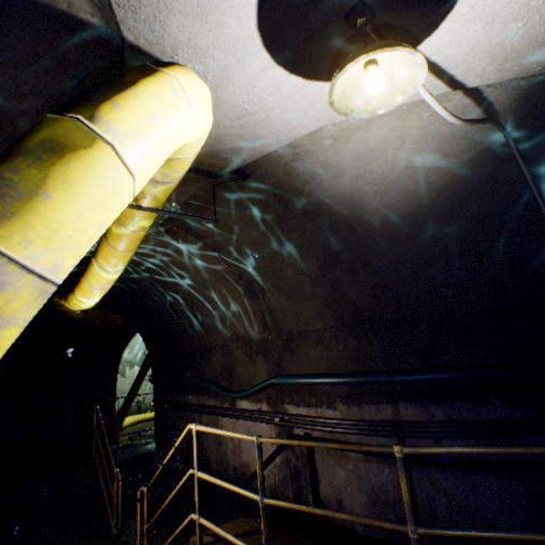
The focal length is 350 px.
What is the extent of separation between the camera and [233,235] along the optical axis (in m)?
4.65

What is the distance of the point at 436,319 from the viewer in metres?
3.97

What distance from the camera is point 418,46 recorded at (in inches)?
87.3

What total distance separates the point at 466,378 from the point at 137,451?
26.1 ft

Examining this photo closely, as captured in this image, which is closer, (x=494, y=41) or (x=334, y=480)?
(x=494, y=41)

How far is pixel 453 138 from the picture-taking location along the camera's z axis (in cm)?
316

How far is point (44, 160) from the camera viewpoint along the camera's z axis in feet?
3.65

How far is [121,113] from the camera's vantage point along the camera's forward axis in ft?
4.21

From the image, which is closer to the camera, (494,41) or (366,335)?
(494,41)

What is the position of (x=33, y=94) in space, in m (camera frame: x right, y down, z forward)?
(-1.53, -1.14, 2.11)

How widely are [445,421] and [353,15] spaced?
3.74 meters

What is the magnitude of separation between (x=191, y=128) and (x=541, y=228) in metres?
3.68

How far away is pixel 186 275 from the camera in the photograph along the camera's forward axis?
6.01m

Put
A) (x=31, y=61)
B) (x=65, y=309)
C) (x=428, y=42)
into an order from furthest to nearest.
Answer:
1. (x=65, y=309)
2. (x=428, y=42)
3. (x=31, y=61)

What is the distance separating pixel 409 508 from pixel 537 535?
29.5 inches

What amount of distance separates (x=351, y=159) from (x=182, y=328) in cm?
530

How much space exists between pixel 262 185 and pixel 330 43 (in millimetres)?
1803

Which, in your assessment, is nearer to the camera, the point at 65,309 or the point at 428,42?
the point at 428,42

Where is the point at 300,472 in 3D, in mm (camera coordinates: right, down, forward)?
(360, 2663, 4905)

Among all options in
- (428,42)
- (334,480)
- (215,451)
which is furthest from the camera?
(215,451)

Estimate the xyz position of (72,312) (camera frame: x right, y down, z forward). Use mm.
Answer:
(-5026, 989, 8607)

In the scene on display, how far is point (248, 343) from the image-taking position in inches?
229

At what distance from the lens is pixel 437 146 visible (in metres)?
3.23
